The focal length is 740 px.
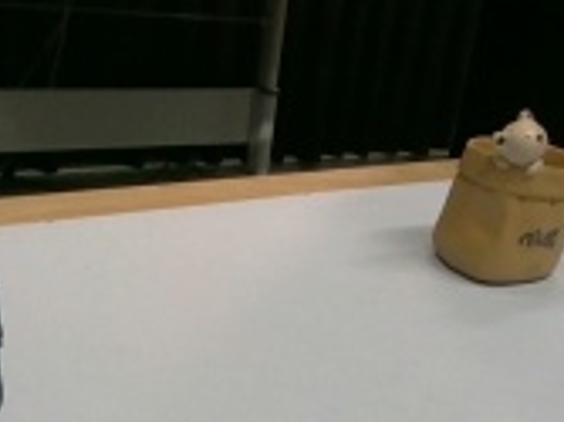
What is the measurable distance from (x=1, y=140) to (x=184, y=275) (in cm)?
149.0

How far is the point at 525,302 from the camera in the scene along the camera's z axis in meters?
0.439

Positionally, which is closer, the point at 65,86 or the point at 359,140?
the point at 65,86

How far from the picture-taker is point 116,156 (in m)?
2.286

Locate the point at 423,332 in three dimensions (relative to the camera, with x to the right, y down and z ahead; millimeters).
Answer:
(76, 65, 388)

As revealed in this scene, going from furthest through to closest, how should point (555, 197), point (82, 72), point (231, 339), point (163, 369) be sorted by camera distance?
point (82, 72) > point (555, 197) > point (231, 339) > point (163, 369)

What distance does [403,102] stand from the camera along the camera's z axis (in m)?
2.762

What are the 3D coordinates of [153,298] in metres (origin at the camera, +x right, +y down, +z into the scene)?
(-0.067, 0.046, 0.385)

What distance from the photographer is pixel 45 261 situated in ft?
1.349

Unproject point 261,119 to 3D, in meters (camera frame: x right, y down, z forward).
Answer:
(-0.055, -0.247, 2.017)

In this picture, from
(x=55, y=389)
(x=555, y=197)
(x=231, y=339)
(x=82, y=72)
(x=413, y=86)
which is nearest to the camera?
(x=55, y=389)

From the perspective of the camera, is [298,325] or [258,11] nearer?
[298,325]

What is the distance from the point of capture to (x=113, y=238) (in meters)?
0.452

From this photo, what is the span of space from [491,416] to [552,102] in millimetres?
1175

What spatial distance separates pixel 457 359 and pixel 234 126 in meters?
1.712

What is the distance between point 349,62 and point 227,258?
2227mm

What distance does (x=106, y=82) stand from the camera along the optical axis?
2033 mm

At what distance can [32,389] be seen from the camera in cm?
30.0

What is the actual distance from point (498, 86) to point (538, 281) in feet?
3.861

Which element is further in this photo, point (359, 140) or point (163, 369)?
point (359, 140)

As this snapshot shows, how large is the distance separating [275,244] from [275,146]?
2149 mm

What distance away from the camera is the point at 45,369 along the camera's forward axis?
1.032 feet

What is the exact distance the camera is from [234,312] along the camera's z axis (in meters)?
0.383
